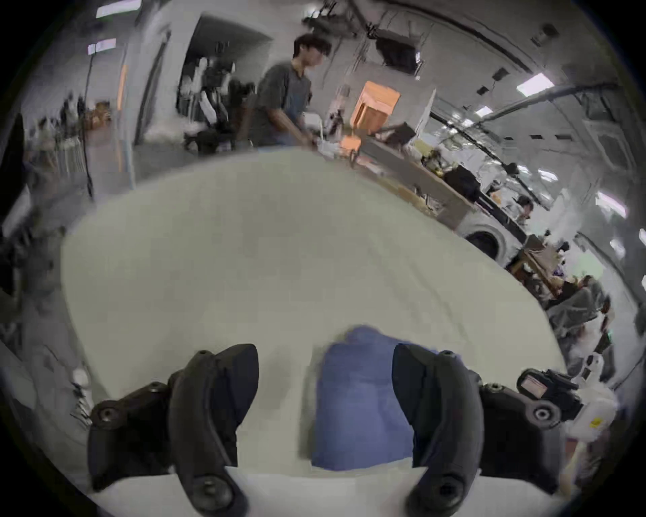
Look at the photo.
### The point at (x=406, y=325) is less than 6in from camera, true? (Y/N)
N

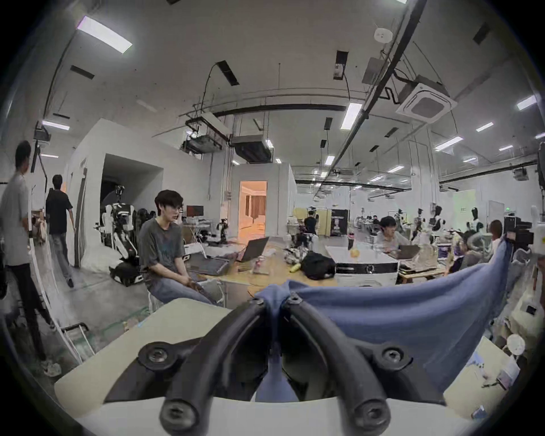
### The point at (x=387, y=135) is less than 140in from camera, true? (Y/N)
N

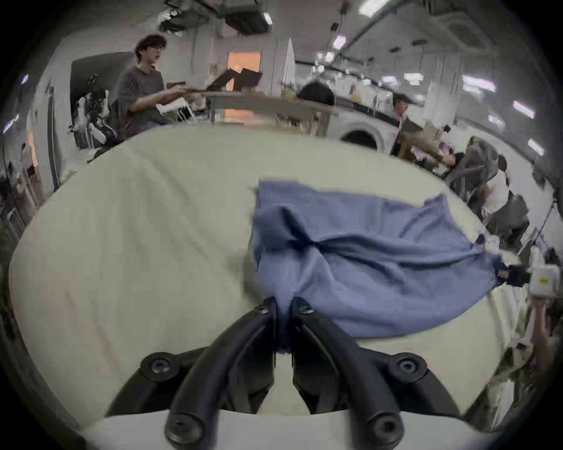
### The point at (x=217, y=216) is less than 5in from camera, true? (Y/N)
N

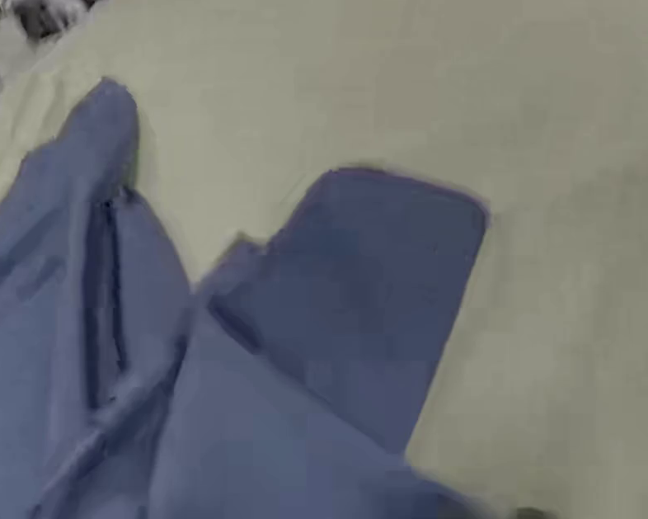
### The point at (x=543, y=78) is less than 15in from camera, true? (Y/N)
Y

